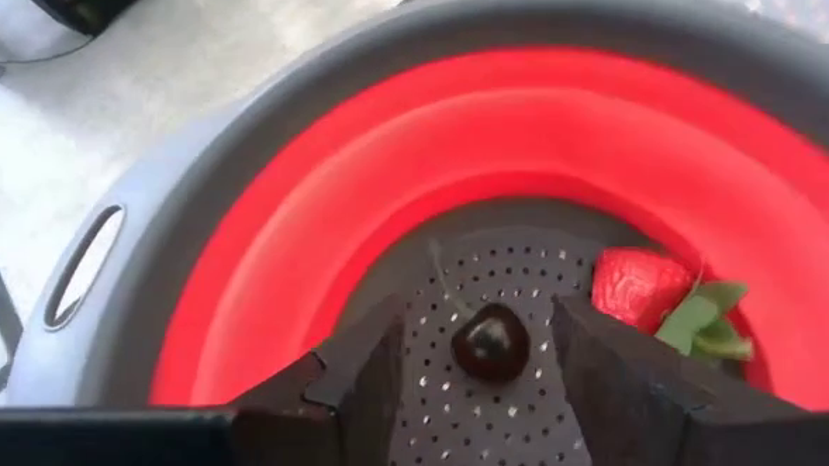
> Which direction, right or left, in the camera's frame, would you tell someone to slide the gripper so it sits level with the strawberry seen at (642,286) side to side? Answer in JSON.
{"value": "right"}
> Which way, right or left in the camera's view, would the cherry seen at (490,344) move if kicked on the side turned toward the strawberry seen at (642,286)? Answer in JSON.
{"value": "left"}
